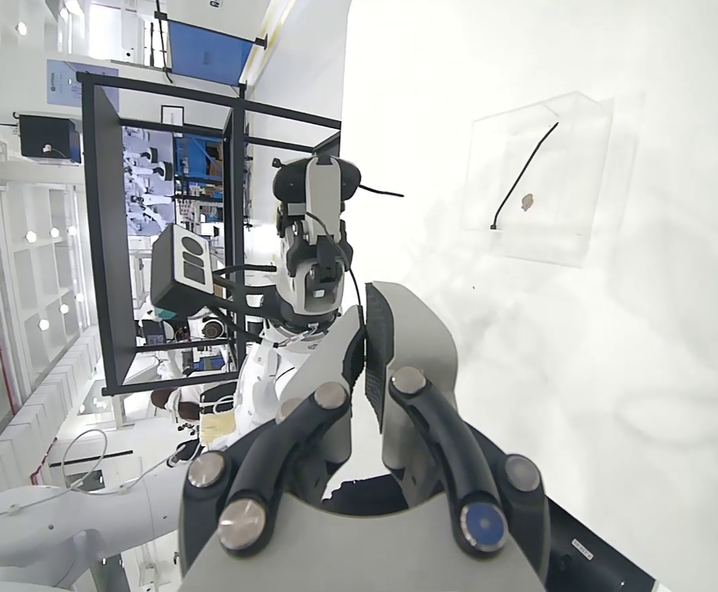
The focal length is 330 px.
Camera-to-spot at pixel [135, 441] range?
A) 227 cm
B) 351 cm
B)

Between the spot at pixel [678, 281] and the spot at pixel [639, 29], how far is it?
A) 33 cm
B) 63 cm
C) 17 cm
C)

Which sits closer to the camera, the spot at pixel [114, 217] or the spot at pixel [617, 95], in this frame?
A) the spot at pixel [617, 95]
B) the spot at pixel [114, 217]
A)

